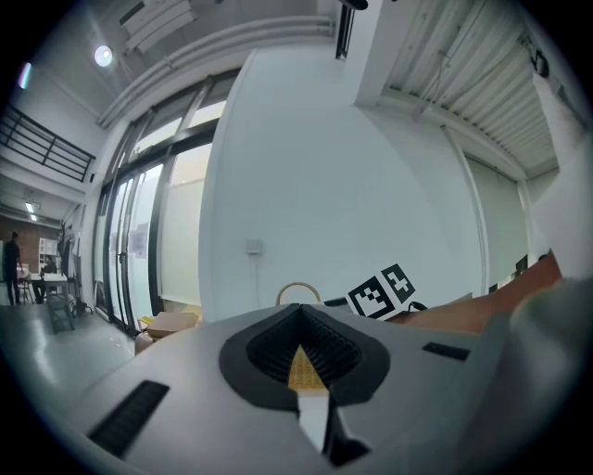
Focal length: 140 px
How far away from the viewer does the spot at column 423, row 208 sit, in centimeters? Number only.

79.8

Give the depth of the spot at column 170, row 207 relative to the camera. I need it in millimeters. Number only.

1242

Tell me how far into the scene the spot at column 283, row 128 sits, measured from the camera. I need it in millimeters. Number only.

898

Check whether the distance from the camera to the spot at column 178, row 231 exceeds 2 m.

no

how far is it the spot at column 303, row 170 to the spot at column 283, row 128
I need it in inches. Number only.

16.6

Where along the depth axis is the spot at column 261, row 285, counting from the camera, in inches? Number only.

29.6

